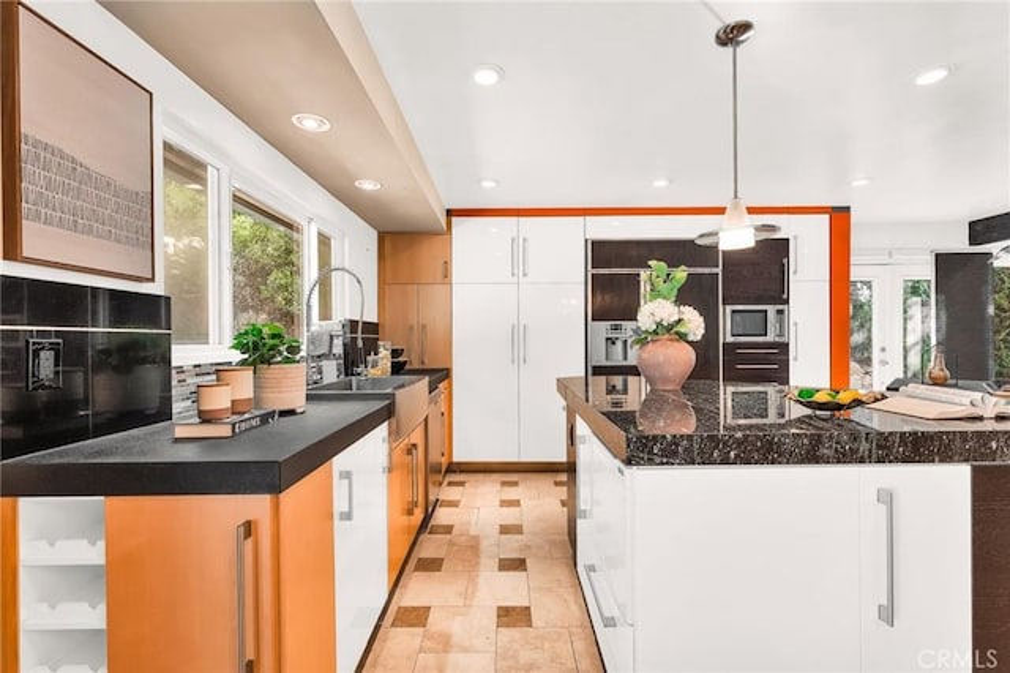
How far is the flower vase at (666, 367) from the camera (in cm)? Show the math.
Opposite edges: (636, 363), (695, 363)
True span ≈ 24.7 cm
Span in the image = 695 − 636 = 59 px
Focal length ≈ 530 px
Depth = focal length × true span / span in the image = 530 × 24.7 / 59 = 221.9 cm
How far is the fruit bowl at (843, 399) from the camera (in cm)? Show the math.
Opposite edges: (789, 396), (882, 399)
True span ≈ 26.1 cm
Span in the image = √((882 − 789)² + (399 − 396)²) = 93 px
Depth = focal length × true span / span in the image = 530 × 26.1 / 93 = 148.7 cm
